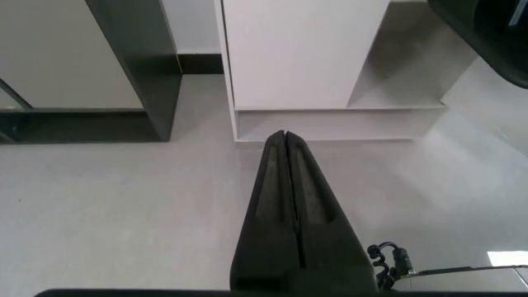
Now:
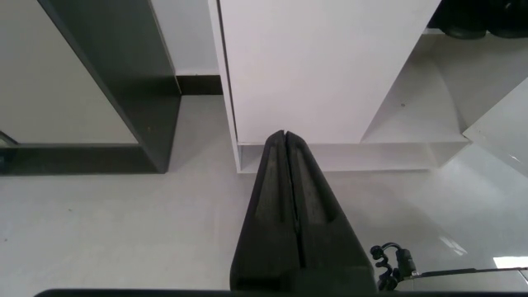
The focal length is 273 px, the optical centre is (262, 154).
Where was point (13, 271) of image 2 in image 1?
[29, 227]
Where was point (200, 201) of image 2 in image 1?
[201, 167]
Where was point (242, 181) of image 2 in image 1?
[239, 150]
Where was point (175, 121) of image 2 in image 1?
[176, 96]
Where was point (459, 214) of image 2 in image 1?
[440, 178]
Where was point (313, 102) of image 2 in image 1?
[301, 64]
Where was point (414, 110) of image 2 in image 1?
[397, 80]
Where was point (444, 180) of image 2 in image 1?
[426, 148]
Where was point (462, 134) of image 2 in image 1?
[440, 100]
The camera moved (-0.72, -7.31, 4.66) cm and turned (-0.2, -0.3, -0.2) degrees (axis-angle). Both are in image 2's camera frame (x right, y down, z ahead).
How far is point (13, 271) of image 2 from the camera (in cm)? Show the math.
Match in image 1: (29, 227)
Lens distortion: small
Corrected for the turn = (29, 227) rotated by (0.2, 0.3, 0.2) degrees = (31, 225)
Parallax in y = 225 - 271 = -46 px
Pixels from centre = 225 - 154 = 71 px
Depth = (focal length * move down - pixels from centre * move ahead) / parallax = (273 * (-7.31) - 71 * 4.66) / (-46) = (-1995.63 - 330.86) / (-46) = -2326.49 / (-46) = 50.6 cm
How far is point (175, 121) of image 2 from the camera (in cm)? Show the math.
Match in image 1: (176, 96)
Lens distortion: small
Corrected for the turn = (176, 96) rotated by (0.2, 0.3, 0.2) degrees = (178, 95)
Parallax in y = 95 - 121 = -26 px
Pixels from centre = 95 - 154 = -59 px
Depth = (focal length * move down - pixels from centre * move ahead) / parallax = (273 * (-7.31) - (-59) * 4.66) / (-26) = (-1995.63 - (-274.94)) / (-26) = -1720.69 / (-26) = 66.2 cm
